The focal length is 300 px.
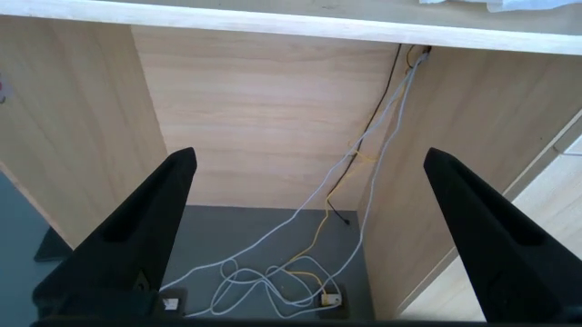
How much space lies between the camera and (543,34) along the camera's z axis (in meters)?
0.273

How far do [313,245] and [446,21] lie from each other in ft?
3.306

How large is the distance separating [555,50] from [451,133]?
388 millimetres

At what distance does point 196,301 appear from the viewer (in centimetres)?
104.0

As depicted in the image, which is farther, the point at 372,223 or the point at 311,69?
the point at 372,223

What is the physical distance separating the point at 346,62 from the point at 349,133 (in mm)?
250

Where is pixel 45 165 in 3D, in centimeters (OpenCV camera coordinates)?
(-41.6, -0.9, 50.5)

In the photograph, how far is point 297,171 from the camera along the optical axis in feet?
3.709

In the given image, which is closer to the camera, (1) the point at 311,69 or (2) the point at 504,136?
(2) the point at 504,136

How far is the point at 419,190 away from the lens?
77.9 cm

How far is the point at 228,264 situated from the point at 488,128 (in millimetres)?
928

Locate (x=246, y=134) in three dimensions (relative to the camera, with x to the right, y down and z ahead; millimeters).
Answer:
(-148, -119, 1006)

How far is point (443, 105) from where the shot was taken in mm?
688

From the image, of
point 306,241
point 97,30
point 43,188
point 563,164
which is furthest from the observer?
point 306,241

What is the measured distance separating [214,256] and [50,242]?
1.926ft

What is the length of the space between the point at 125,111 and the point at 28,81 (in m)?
0.288

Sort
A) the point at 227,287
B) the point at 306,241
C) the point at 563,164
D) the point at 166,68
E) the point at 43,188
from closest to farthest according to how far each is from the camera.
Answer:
the point at 563,164 < the point at 43,188 < the point at 166,68 < the point at 227,287 < the point at 306,241

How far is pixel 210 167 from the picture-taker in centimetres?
111.2

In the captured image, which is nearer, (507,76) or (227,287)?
(507,76)

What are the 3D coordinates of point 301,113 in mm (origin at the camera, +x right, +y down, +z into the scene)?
(32, -179, 949)

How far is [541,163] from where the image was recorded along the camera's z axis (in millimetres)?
442

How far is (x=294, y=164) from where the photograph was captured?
1.107 m

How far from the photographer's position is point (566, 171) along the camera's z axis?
16.47 inches
